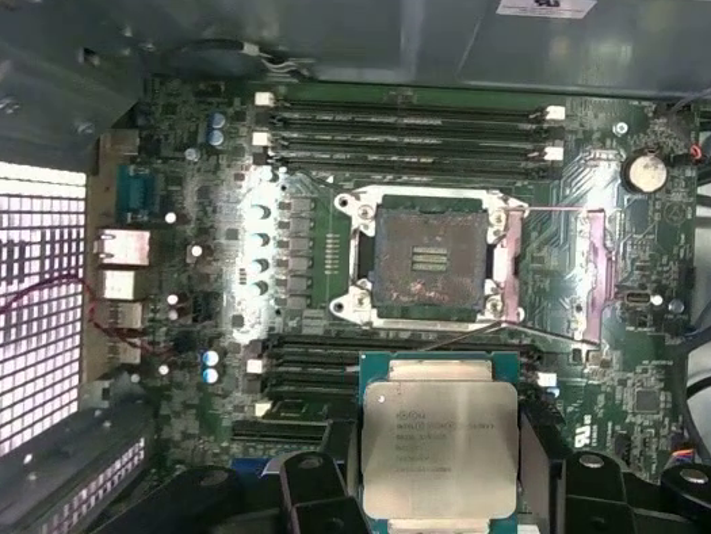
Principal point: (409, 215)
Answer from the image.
Taking the camera as the origin, where is the cpu socket? Express it as x, y, z in centimetres along x right, y down, z forward.
Answer:
[1.1, 2.8, 28.6]
pos of the white label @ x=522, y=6 relative to cam, x right, y down, z forward, in centimetres
Answer:
[3.8, -7.0, 17.8]
